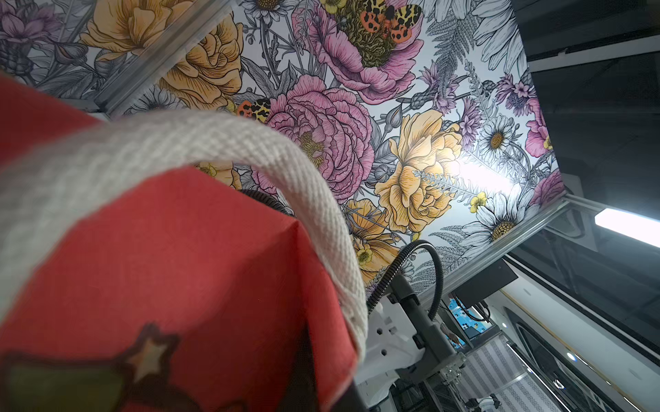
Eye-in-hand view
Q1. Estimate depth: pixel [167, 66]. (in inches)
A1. About 21.1 in.

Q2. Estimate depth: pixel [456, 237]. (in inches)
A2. About 32.4 in.

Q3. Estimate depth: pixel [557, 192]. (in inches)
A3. About 32.3 in.

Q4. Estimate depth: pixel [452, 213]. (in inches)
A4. About 31.0 in.

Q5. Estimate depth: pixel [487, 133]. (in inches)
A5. About 27.9 in.

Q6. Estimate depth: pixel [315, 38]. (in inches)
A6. About 22.4 in.

